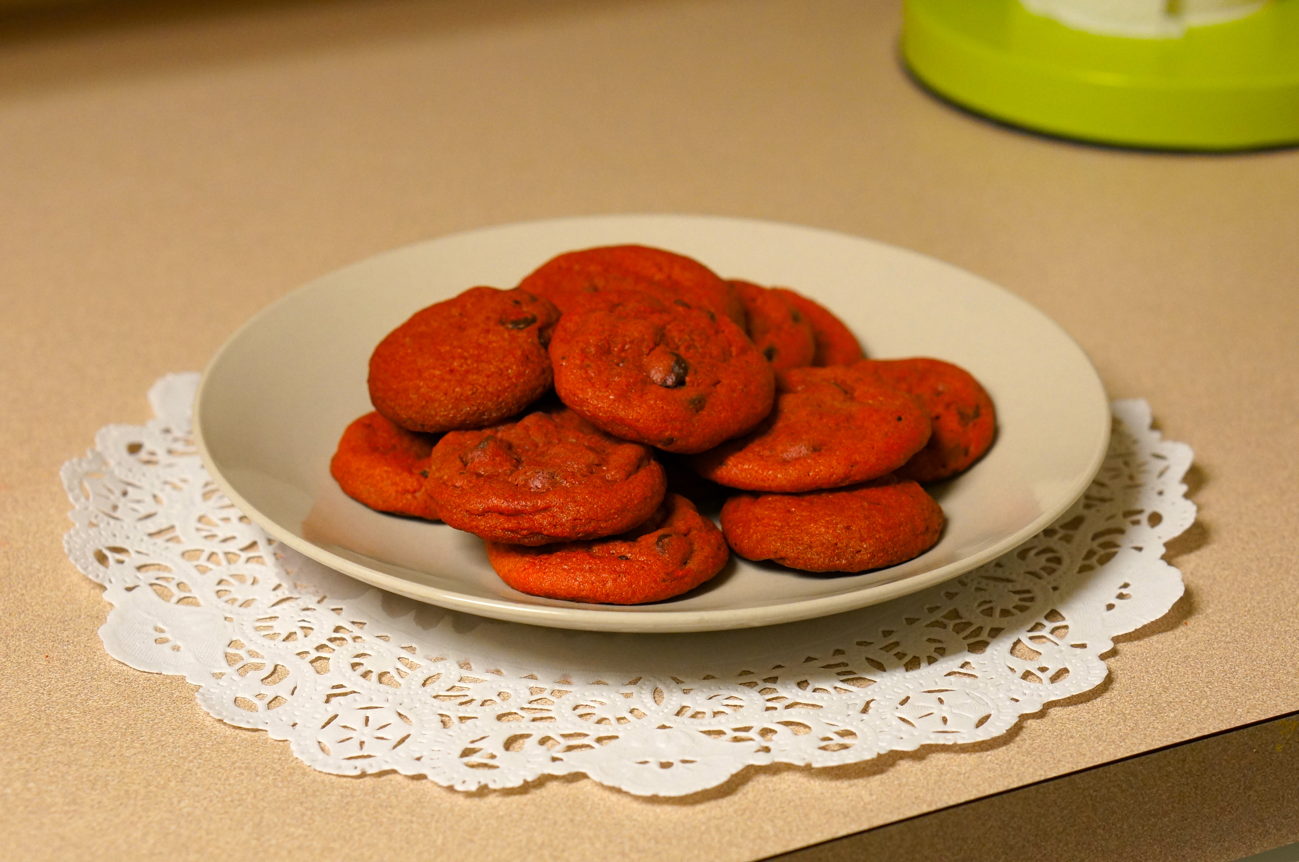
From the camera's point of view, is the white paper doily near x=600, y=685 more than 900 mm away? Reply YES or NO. NO
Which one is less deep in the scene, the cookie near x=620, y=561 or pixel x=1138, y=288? cookie near x=620, y=561
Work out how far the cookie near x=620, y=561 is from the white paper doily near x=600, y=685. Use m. 0.035
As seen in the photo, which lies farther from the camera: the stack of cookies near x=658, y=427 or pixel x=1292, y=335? pixel x=1292, y=335
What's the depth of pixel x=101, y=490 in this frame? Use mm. 553
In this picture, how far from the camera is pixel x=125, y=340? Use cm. 66.4
